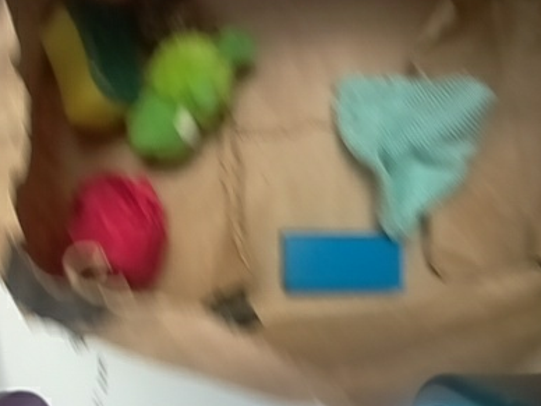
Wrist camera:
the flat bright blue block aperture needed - 31 millimeters
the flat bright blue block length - 62 millimeters
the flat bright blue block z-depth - 237 millimeters
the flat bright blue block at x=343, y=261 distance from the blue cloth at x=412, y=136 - 71 millimeters
